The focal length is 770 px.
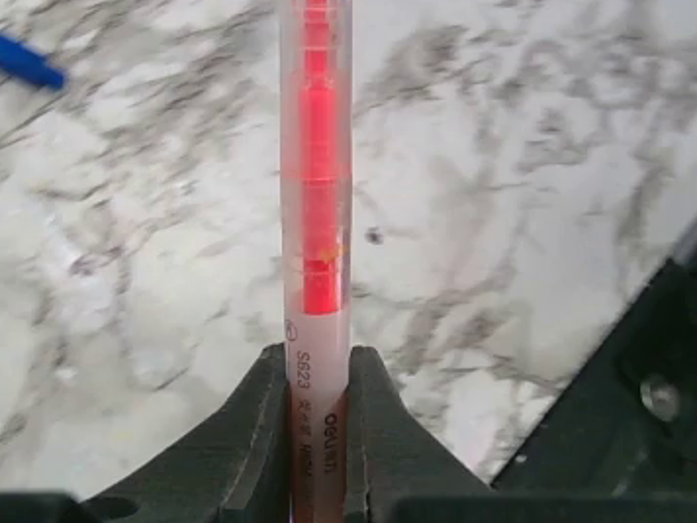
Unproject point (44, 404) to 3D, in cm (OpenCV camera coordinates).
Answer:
(-12.2, 5.7, 30.8)

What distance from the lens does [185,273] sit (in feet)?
1.160

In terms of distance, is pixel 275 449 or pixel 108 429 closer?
pixel 275 449

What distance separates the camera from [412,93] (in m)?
0.454

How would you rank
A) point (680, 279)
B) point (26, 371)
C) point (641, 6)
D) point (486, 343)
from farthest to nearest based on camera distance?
1. point (641, 6)
2. point (680, 279)
3. point (486, 343)
4. point (26, 371)

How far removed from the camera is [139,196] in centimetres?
35.3

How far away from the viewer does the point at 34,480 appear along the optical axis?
29.9 cm

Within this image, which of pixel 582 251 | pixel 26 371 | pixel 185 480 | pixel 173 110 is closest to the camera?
pixel 185 480

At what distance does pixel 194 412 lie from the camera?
1.108 feet

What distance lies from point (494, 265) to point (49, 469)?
262 mm

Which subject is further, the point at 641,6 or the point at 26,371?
the point at 641,6

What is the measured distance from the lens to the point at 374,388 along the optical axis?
0.386ft

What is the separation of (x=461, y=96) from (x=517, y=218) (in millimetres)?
83

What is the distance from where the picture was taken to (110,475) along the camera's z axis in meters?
0.313

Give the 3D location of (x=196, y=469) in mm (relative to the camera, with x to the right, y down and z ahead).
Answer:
(-17, 23, 87)

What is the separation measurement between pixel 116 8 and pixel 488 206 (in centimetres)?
23.2

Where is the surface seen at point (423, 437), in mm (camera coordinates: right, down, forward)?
(10, 22, 98)

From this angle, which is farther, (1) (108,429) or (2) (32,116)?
(2) (32,116)

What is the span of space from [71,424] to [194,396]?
0.053 m

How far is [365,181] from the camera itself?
41.9cm

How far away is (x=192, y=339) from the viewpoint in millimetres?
346

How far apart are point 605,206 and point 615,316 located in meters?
0.076

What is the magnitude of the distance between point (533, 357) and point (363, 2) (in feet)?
0.758
